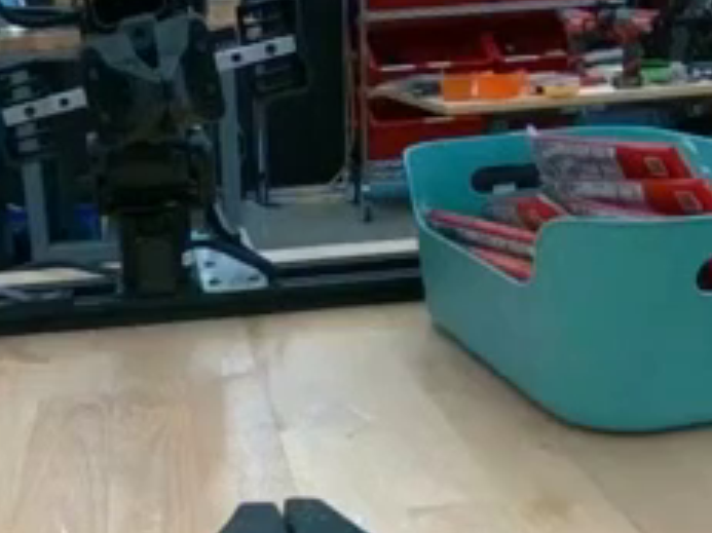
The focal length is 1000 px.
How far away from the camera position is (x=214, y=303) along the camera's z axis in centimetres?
74.5

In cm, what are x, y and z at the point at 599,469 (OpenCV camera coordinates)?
(11.7, 10.1, 51.0)

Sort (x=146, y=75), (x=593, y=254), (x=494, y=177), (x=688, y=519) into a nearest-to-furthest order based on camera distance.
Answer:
(x=688, y=519) → (x=593, y=254) → (x=146, y=75) → (x=494, y=177)

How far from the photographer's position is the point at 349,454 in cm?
52.4

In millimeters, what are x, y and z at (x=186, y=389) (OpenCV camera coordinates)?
(-107, 77, 614)

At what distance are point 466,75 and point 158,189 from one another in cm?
302.0

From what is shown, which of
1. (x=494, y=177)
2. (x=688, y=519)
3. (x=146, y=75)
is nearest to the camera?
(x=688, y=519)

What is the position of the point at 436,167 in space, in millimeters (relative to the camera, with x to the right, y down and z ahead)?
(51, -66, 718)

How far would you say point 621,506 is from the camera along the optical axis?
473 millimetres

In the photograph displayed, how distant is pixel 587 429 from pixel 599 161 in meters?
0.180

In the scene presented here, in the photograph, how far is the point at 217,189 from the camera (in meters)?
0.755

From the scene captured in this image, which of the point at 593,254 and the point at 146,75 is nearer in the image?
the point at 593,254

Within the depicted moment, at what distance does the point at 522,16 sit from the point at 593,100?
0.953 meters

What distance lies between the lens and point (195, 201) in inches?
29.02

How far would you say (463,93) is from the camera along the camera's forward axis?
3257 mm

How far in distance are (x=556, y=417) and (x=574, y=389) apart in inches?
1.35

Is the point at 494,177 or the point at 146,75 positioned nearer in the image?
the point at 146,75

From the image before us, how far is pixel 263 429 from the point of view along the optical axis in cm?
55.4

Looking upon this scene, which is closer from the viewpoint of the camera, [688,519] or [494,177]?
[688,519]

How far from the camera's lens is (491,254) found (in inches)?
24.36

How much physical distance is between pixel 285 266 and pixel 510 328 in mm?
262

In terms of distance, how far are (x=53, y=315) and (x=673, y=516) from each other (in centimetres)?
44.9

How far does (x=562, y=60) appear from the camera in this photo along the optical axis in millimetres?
3666
